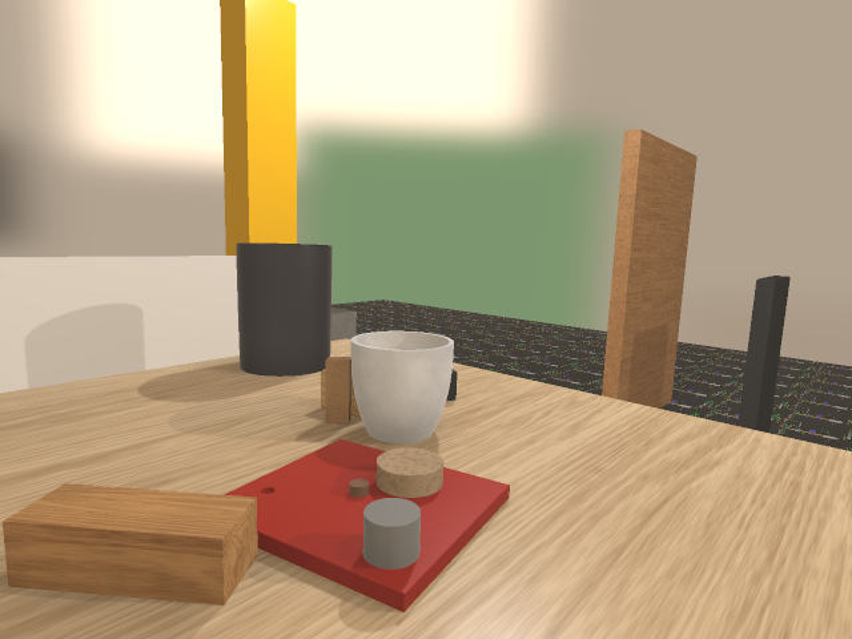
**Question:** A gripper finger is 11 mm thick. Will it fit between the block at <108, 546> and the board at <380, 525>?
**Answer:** No.

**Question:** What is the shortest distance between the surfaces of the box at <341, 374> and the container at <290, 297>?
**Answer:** 174 mm.

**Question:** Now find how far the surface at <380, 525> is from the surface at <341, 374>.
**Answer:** 251 mm.

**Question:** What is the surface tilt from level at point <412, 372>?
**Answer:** 88 deg.

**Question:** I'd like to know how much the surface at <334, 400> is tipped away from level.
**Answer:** 90 deg.

